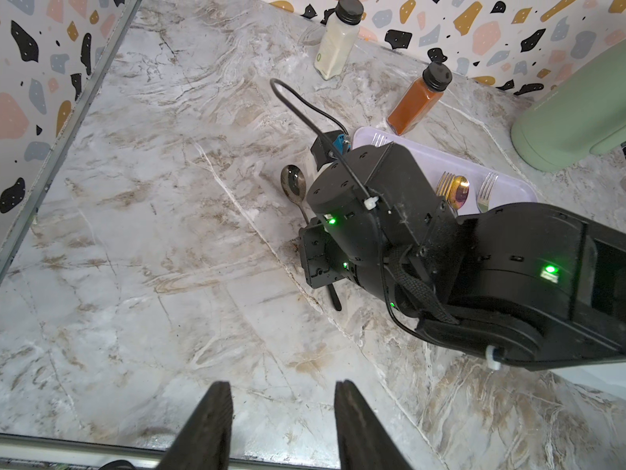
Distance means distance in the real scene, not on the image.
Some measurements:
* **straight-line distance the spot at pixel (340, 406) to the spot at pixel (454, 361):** 38 centimeters.
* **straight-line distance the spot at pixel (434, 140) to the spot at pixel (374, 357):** 40 centimeters.
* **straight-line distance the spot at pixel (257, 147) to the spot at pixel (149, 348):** 30 centimeters.
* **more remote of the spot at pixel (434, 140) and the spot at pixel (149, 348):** The spot at pixel (434, 140).
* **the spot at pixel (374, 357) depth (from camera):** 36 centimeters.
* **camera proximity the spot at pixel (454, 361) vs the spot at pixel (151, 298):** The spot at pixel (151, 298).
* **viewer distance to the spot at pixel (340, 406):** 9 centimeters.
